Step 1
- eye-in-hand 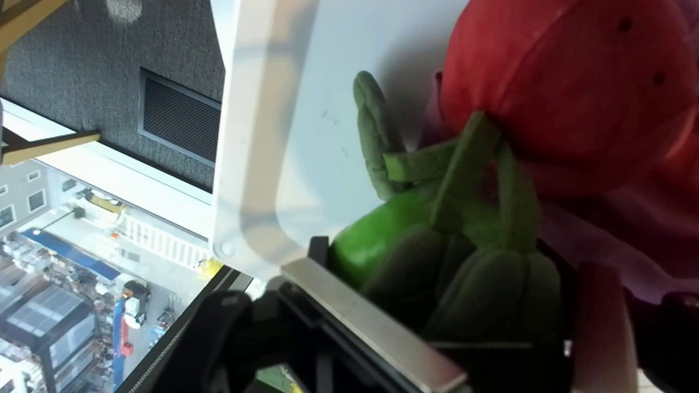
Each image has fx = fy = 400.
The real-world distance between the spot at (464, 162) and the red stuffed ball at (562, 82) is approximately 3.9 centimeters.
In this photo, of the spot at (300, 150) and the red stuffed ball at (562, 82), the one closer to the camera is the red stuffed ball at (562, 82).
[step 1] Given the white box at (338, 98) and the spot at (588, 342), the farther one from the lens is the white box at (338, 98).
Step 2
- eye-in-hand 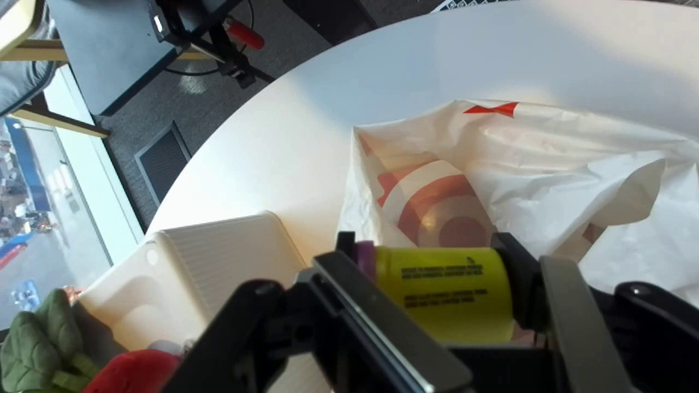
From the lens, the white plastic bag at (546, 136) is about 31.4 centimeters away.
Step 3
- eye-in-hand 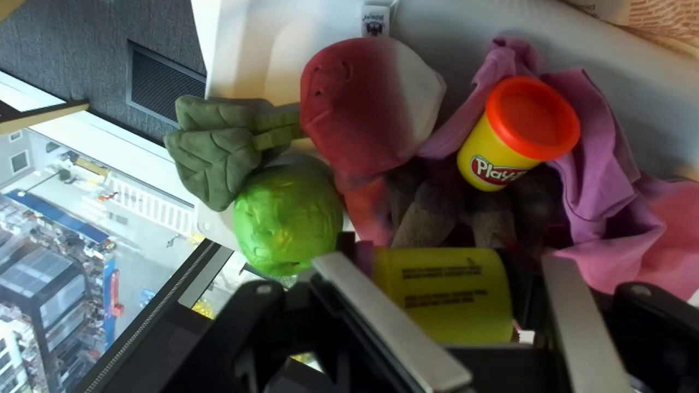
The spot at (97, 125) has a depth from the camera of 155.1 centimeters.
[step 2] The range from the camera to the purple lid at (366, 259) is 13.8 centimeters.
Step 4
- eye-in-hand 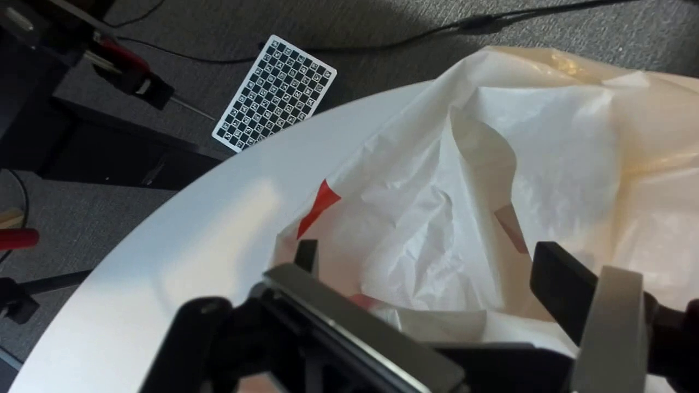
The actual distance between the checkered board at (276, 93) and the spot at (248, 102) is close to 7.7 centimeters.
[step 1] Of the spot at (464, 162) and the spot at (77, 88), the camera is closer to the spot at (464, 162).
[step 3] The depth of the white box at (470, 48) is 23.0 centimeters.
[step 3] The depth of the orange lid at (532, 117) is 21.0 centimeters.
